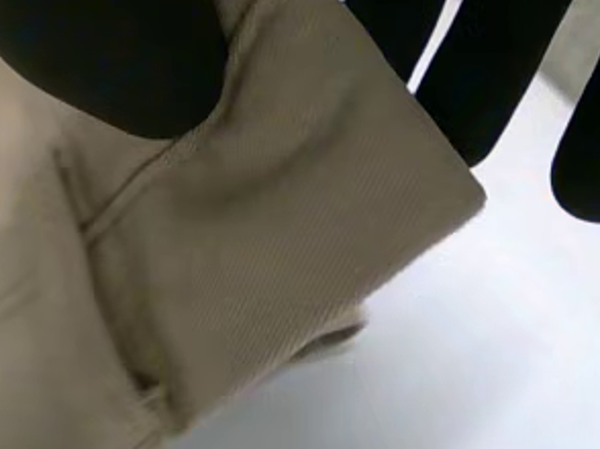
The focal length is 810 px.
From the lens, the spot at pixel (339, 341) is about 0.284 m away.
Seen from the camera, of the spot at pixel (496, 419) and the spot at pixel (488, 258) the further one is the spot at pixel (488, 258).
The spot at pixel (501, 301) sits 0.349 m from the camera.
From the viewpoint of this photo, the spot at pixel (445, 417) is 0.285 m away.
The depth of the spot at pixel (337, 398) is 0.267 m.
